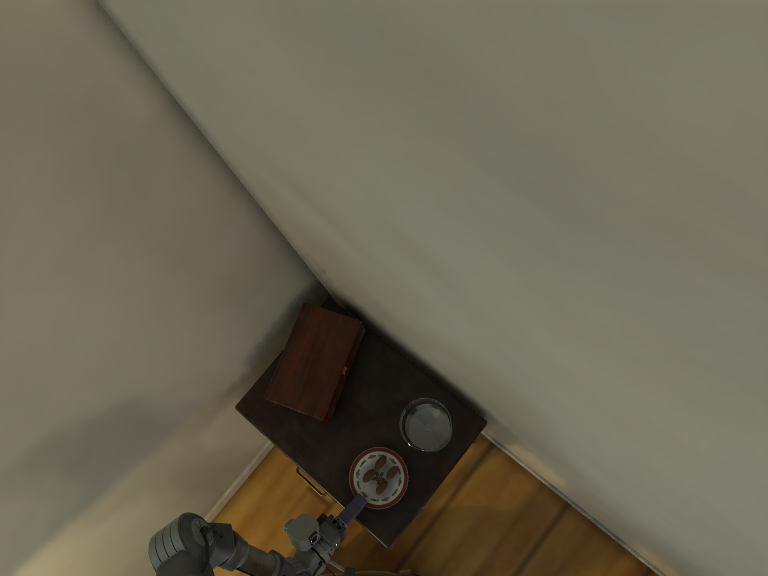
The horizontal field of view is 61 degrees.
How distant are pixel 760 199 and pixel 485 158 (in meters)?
0.17

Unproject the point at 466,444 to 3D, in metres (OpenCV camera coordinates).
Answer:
(0.201, 0.382, 1.578)

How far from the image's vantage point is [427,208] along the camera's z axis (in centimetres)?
55.3

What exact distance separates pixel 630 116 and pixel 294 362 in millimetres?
1422

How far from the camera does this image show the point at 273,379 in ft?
5.31

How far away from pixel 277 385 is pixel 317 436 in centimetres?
16.8

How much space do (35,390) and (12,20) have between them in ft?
2.10

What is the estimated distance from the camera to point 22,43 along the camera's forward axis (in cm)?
73.3

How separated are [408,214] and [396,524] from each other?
3.712 feet

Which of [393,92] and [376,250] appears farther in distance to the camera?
[376,250]

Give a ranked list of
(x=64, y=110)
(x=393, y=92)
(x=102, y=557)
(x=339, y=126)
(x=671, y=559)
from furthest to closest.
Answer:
(x=102, y=557) > (x=671, y=559) > (x=64, y=110) > (x=339, y=126) > (x=393, y=92)

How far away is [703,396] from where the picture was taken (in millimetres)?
470

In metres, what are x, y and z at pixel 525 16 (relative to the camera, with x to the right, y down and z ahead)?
(0.056, -0.108, 0.257)

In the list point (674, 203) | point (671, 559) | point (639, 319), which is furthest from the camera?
point (671, 559)

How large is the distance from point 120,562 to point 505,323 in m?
1.61

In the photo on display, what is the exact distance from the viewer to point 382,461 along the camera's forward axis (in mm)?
1554

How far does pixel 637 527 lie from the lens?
1412mm

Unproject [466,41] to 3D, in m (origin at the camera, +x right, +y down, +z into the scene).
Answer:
(0.038, -0.114, 0.300)

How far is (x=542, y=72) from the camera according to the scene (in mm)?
280

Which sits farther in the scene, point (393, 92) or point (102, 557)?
point (102, 557)

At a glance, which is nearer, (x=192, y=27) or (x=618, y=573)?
(x=192, y=27)

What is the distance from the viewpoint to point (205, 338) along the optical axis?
145.6 cm

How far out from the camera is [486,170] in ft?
1.33
